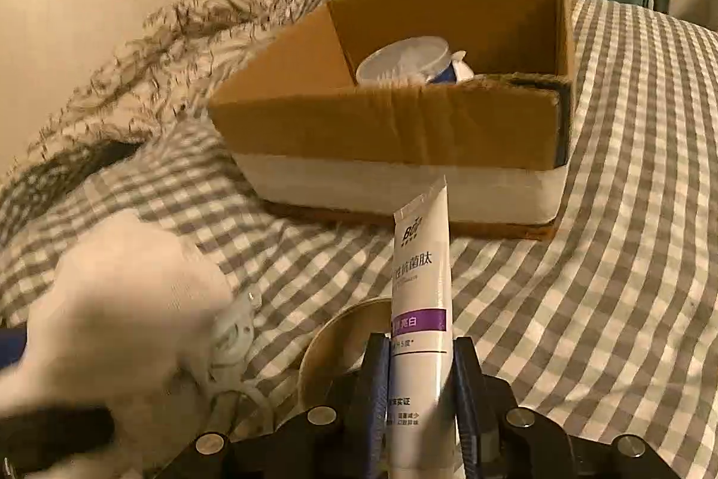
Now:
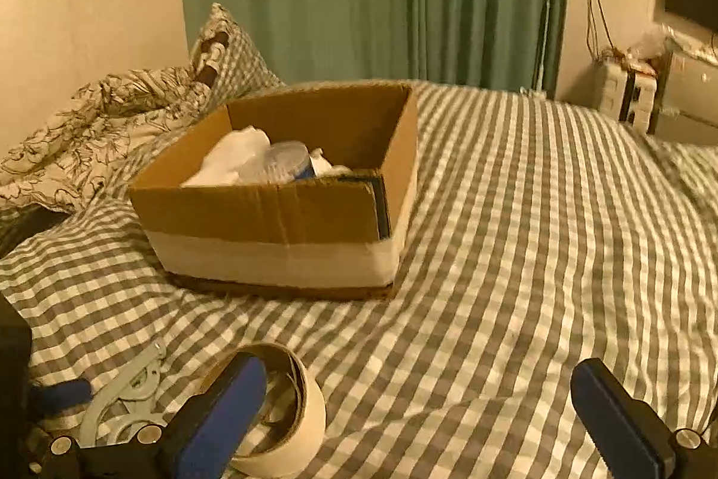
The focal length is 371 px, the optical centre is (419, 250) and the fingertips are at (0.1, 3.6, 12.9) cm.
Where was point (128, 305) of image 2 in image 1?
[213, 244]
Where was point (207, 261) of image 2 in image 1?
[316, 186]
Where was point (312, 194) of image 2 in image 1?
[469, 102]
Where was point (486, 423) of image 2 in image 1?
[662, 418]
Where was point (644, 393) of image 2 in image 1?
out of view
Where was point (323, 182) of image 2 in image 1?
[486, 87]
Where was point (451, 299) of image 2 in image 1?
[624, 249]
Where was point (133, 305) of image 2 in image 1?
[219, 244]
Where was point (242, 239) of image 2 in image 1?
[365, 158]
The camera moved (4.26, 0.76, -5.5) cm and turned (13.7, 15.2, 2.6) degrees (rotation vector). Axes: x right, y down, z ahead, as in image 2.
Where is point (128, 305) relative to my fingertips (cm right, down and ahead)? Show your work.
Same point in image 1: (213, 244)
Lens distortion: too large to triangulate
Estimated depth: about 22.7 cm
Right of the camera: about -23.3 cm
Down from the camera: about 4.4 cm
Offset = (right, down, depth) - fingertips = (-23.3, 4.4, 22.7) - (0.1, 3.6, 12.9) = (-23.4, 0.8, 9.8) cm
Is that point where the fingertips would close? no
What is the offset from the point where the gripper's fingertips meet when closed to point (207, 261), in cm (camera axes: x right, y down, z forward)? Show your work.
Same point in image 1: (316, 186)
Lens distortion: too large to triangulate
Estimated depth: about 25.8 cm
Right of the camera: about -16.7 cm
Down from the camera: about 0.8 cm
Offset = (right, down, depth) - fingertips = (-16.7, 0.8, 25.8) - (0.1, 3.6, 12.9) = (-16.8, -2.8, 12.9) cm
Is that point where the fingertips would close? no
